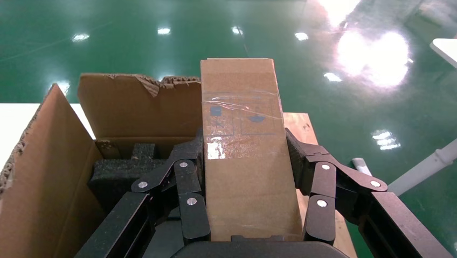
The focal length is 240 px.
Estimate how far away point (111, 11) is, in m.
1.985
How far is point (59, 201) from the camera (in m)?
0.327
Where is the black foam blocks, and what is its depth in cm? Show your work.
Position in the image: (116, 173)
Opposite edges: (94, 194), (151, 144)
Span in pixels = √((151 − 94)² + (194 − 144)²) = 76 px
Real span ≈ 13.7 cm
Depth = focal length × real span ÷ span in pixels = 240 × 13.7 ÷ 76 = 43.3 cm
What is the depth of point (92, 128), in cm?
42.6
